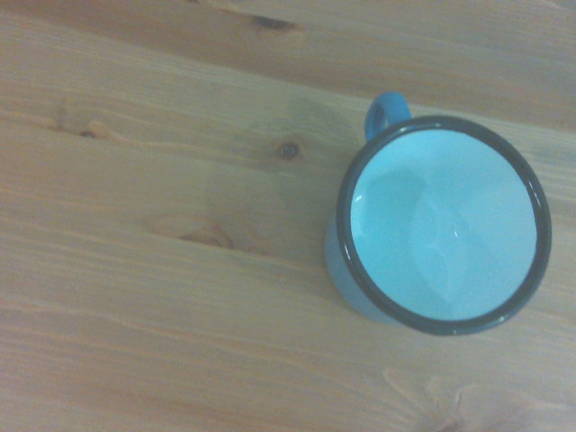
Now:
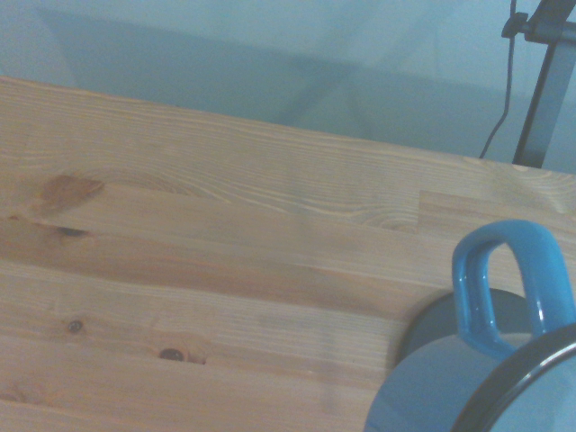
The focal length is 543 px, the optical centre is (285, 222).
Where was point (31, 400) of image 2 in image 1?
[240, 245]
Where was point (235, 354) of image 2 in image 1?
hidden
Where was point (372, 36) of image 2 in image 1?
out of view
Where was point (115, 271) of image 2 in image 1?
[335, 79]
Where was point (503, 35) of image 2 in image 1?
out of view
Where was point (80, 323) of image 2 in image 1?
[295, 147]
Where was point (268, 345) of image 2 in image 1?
[553, 186]
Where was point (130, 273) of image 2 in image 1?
[355, 82]
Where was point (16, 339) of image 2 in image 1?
[212, 165]
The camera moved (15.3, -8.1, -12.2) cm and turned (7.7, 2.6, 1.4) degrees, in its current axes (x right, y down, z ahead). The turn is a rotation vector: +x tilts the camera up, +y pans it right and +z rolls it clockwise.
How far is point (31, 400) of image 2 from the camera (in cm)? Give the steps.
Match in image 1: (240, 245)
Lens distortion: small
Corrected for the turn = (240, 245) rotated by (-7.7, -2.6, -1.4) degrees = (216, 321)
Shift in x = 216 - 31 = 185 px
Pixels from centre = 216 - 285 = -69 px
Depth = (focal length · move right - pixels from centre · move ahead) / shift = (543 · 15.3 - (-69) · (-12.2)) / 185 = (8307.9 - 841.8) / 185 = 7466.1 / 185 = 40.4 cm
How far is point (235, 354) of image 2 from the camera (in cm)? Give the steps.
Match in image 1: hidden, so can't triangulate
Estimated depth ≈ 43.8 cm
